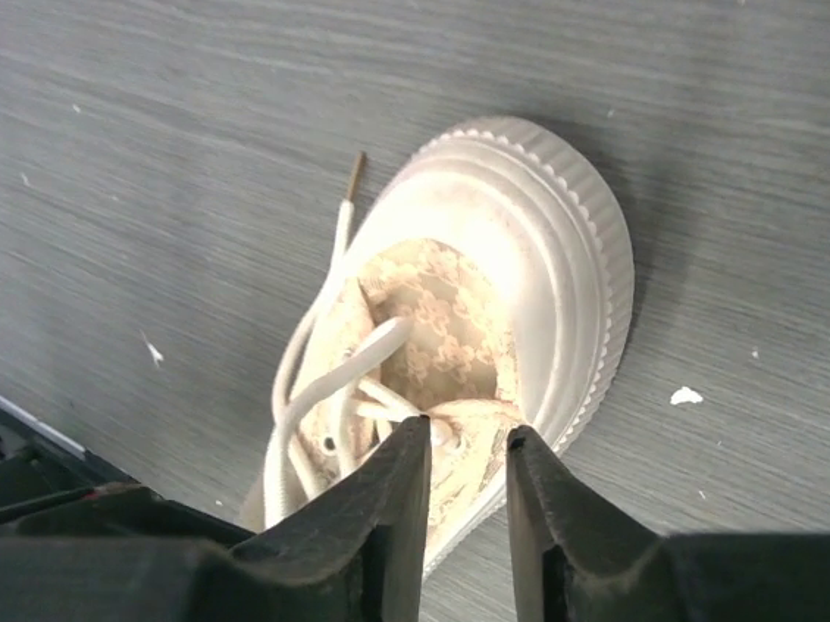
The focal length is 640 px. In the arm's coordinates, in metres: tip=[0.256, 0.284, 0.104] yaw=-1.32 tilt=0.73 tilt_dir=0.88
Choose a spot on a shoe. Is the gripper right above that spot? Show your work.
Shoe: pixel (462, 330)
Going straight down, the gripper lands at: (538, 382)
Offset right in the picture ≈ -0.032 m
Offset up in the picture ≈ 0.009 m
Picture right, in the arm's axes = (cos(yaw), sin(yaw)) = (cos(-1.32), sin(-1.32)) = (0.248, -0.969)
Picture up, in the arm's axes = (-sin(yaw), cos(yaw)) = (0.969, 0.248)
Move = offset right × picture right + offset up × picture up = -0.032 × (0.248, -0.969) + 0.009 × (0.969, 0.248) = (0.001, 0.033) m
New position = tip + move = (0.256, 0.284) + (0.001, 0.033) = (0.257, 0.317) m
Length of the move = √(0.001² + 0.033²) = 0.033 m
Lined up (within 0.02 m)? 0.033 ≥ 0.02, so no
